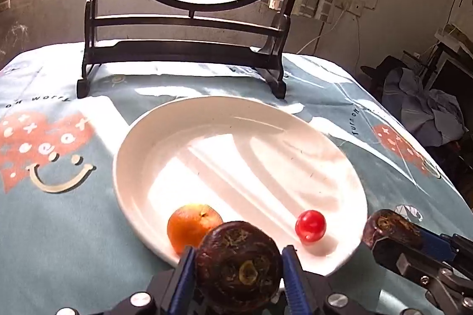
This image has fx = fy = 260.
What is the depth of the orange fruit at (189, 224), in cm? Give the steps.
Physical span ≈ 4.0 cm
Edge pixels: (170, 243), (209, 206)
Span in pixels = √((209 - 170)² + (243 - 206)²) = 54 px
Depth = focal length × physical span / span in pixels = 260 × 4.0 / 54 = 19.3 cm
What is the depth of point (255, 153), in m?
0.306
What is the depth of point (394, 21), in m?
1.008
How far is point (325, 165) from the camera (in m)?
0.310
